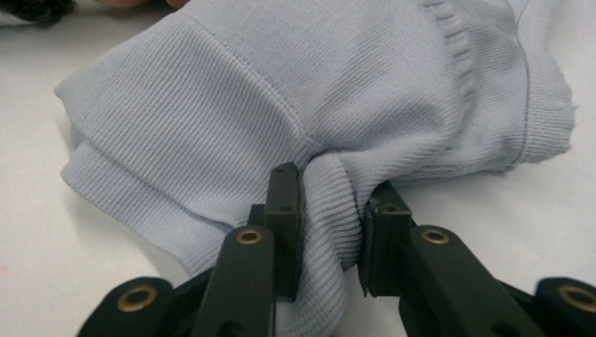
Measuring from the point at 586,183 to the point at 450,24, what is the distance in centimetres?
9.3

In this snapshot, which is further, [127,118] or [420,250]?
[127,118]

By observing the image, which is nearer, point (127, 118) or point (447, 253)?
point (447, 253)

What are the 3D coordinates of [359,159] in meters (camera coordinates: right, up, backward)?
(0.017, 0.002, -0.085)

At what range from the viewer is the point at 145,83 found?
3.56 inches

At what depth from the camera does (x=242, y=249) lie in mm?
64

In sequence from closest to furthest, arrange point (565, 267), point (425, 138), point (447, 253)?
point (447, 253) < point (425, 138) < point (565, 267)

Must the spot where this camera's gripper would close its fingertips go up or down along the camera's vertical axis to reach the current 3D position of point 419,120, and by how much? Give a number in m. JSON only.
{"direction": "up", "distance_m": 0.020}

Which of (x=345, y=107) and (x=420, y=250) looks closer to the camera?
(x=420, y=250)

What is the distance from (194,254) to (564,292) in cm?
8.5

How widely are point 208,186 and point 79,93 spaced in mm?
47

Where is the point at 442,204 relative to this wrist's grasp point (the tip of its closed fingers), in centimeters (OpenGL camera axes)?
(4.7, -0.7, -0.6)

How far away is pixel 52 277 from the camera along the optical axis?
10.6 centimetres

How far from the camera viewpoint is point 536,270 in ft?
0.35

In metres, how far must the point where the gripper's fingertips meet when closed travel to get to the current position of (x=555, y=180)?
0.10

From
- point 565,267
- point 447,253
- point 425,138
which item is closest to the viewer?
point 447,253

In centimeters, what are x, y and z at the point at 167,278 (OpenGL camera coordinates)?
(-3.7, -3.2, -8.7)

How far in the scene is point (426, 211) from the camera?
11.5cm

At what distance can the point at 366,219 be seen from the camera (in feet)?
0.26

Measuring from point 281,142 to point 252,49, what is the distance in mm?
29

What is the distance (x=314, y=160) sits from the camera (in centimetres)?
9.0

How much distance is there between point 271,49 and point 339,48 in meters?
0.02

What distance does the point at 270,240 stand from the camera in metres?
0.07

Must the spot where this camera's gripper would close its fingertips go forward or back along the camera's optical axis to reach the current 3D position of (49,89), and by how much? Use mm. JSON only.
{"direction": "forward", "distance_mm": 44}

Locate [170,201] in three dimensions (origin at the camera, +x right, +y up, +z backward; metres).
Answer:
(-0.039, -0.010, -0.095)

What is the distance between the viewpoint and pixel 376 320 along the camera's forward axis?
9.8 cm

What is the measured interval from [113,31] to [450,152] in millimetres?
198
